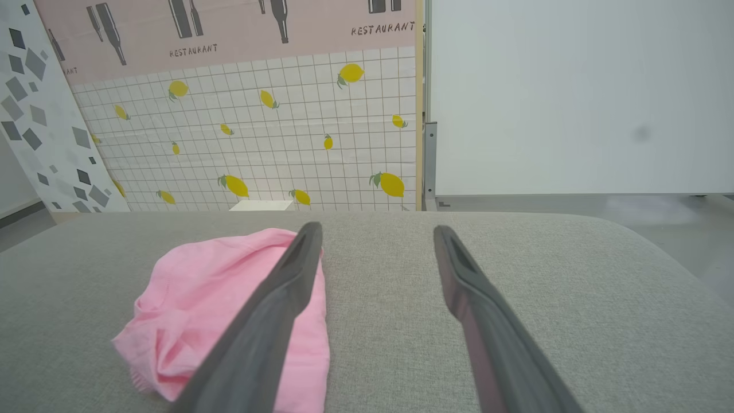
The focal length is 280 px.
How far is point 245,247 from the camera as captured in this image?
270 millimetres

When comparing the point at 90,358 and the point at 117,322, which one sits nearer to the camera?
the point at 90,358

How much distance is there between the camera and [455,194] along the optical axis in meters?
1.108

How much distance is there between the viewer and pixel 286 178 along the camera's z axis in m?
1.036

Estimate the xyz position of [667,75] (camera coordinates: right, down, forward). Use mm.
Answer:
(907, -393, 815)

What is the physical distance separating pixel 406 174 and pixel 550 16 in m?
0.613

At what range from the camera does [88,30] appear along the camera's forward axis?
2.969 feet

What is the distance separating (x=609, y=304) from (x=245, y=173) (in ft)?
3.505

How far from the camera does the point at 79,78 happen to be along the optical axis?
0.992 metres

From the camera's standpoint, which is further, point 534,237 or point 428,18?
point 428,18

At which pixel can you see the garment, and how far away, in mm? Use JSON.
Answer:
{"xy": [218, 297], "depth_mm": 253}

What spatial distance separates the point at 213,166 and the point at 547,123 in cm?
119.4

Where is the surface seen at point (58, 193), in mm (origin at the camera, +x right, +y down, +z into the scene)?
(-1486, -58, 1300)

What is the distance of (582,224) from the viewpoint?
0.407 metres

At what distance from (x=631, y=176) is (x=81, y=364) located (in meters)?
1.410

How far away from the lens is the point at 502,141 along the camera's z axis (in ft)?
3.236

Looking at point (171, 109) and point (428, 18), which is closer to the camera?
point (428, 18)

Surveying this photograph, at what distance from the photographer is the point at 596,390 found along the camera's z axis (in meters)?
0.198
